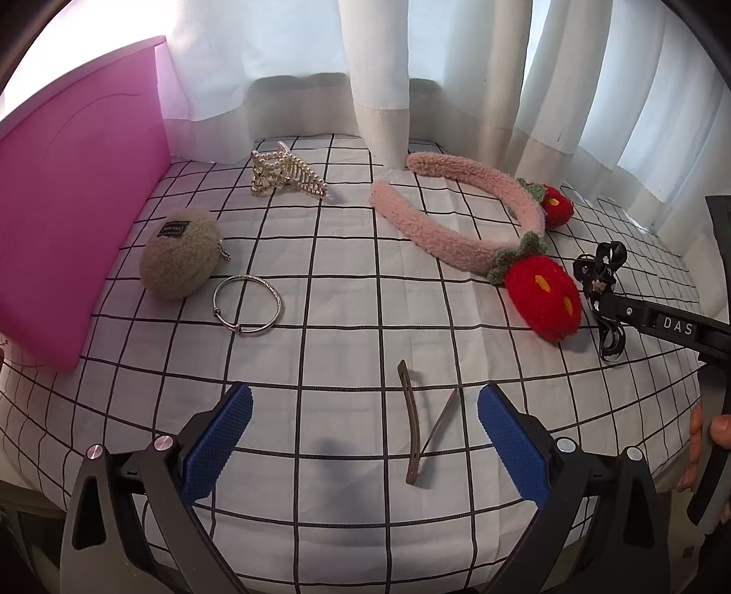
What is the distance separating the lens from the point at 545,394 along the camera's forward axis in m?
0.156

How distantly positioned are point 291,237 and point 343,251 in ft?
0.145

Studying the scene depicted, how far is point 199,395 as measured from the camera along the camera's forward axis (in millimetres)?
141

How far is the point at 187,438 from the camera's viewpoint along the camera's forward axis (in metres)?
0.065

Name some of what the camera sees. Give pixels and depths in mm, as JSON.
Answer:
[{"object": "white black-grid cloth", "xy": [347, 320], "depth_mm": 178}]

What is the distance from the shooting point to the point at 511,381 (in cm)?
16.0

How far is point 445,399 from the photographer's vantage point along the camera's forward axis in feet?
0.502

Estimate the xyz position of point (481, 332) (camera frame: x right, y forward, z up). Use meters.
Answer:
(0.078, 0.179, -0.023)

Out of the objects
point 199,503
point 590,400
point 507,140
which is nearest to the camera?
point 199,503

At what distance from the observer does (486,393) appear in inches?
3.93

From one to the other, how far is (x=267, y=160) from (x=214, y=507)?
28.1 cm

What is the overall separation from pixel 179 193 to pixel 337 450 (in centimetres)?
29.9

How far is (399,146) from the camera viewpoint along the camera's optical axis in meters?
0.264

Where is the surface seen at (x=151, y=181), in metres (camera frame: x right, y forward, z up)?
(-0.254, 0.242, 0.139)

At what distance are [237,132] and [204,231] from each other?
177 mm

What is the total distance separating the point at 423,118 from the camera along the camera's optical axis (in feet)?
1.036

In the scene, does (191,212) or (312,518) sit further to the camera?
(191,212)

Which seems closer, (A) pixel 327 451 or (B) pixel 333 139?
(A) pixel 327 451
